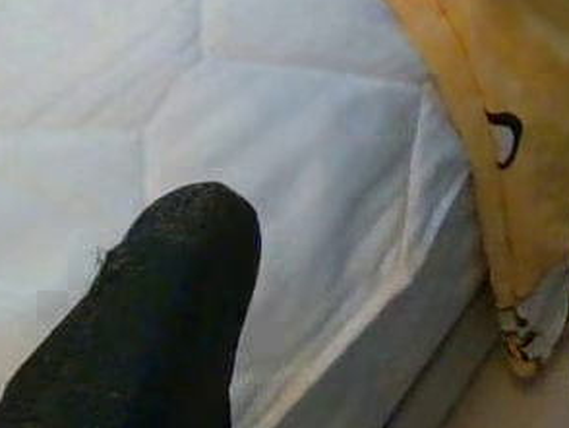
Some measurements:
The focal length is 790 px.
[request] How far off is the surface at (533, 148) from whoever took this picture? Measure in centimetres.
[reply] 36
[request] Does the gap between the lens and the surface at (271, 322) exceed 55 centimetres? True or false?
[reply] false
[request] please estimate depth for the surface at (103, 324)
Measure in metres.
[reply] 0.07
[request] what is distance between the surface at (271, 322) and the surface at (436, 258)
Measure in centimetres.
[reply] 11
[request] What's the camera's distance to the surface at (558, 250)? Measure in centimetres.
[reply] 45
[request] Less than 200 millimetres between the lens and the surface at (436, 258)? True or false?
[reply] false
